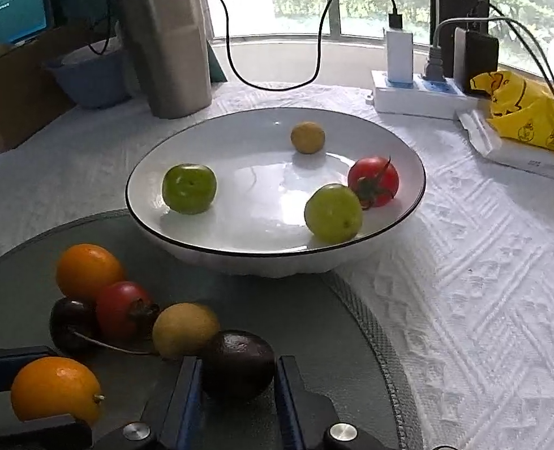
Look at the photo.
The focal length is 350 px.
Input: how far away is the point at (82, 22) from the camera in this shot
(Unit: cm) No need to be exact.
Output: around 44 centimeters
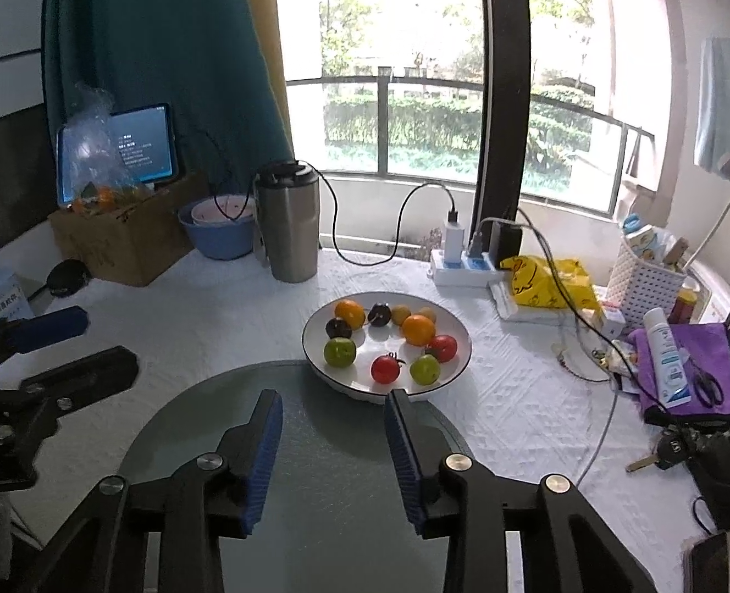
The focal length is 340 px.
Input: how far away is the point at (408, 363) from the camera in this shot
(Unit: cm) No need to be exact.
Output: around 35 centimeters
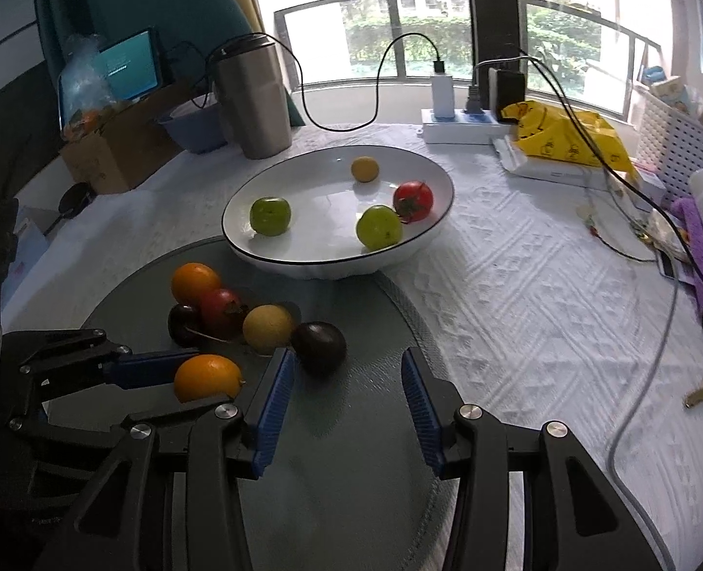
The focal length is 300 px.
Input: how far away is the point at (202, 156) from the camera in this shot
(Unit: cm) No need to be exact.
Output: around 41 centimeters
